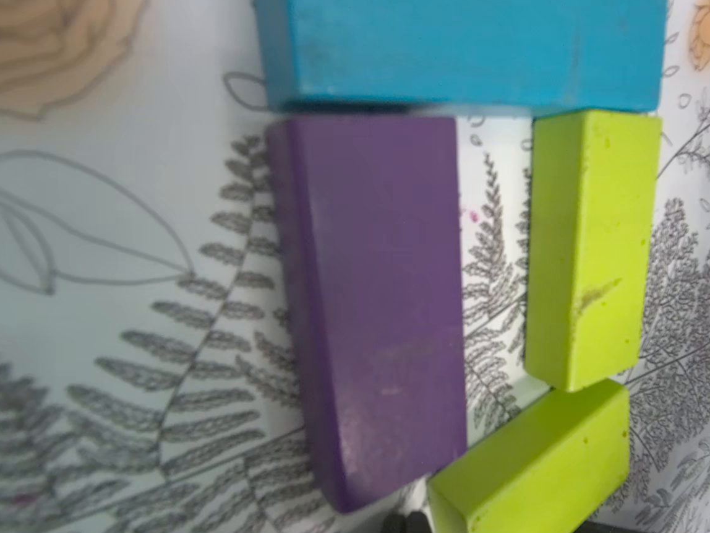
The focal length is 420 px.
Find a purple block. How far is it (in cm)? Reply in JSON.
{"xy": [365, 173], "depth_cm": 6.1}
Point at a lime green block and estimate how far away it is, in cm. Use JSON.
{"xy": [597, 150], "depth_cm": 8.9}
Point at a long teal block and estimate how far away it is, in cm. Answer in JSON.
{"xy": [489, 18], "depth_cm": 6.8}
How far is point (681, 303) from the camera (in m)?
0.153
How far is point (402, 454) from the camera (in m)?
0.074
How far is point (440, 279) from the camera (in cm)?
7.2
